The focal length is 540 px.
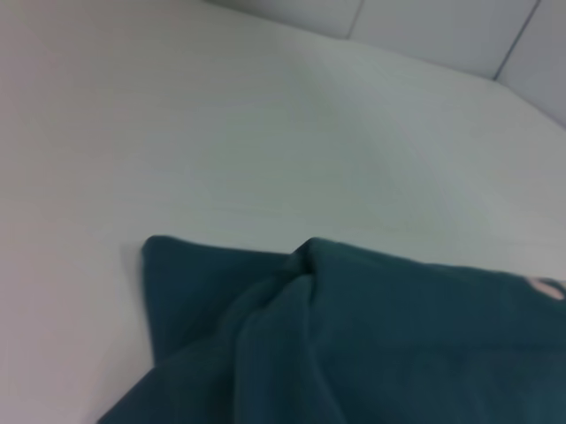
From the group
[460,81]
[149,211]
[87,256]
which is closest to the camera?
[87,256]

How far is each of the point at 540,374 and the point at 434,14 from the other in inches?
34.24

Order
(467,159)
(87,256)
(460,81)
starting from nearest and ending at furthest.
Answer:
(87,256), (467,159), (460,81)

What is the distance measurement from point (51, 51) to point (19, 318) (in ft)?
1.112

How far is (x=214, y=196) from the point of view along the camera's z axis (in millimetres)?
402

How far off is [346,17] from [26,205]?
78.4 cm

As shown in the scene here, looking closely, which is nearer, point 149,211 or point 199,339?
point 199,339

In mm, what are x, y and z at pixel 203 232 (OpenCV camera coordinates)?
(-49, 11, 359)

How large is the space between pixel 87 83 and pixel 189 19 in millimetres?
315

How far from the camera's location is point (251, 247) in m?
0.363

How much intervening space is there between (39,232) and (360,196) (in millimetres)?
279

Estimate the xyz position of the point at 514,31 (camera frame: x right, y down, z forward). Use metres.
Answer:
(0.488, -0.382, 1.122)

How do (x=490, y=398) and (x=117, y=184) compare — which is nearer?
(x=490, y=398)

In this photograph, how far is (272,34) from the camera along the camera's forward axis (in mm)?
852

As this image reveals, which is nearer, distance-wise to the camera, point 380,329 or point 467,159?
point 380,329

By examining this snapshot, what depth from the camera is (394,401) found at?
0.248 meters

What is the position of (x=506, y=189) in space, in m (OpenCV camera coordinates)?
(0.268, -0.031, 0.638)

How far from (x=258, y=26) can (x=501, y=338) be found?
2.199 feet

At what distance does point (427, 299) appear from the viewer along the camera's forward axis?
1.042 ft

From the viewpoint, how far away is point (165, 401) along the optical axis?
232mm

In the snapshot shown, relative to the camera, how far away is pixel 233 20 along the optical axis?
83.1 cm

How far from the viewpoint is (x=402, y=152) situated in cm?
62.1

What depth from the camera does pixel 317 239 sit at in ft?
1.073
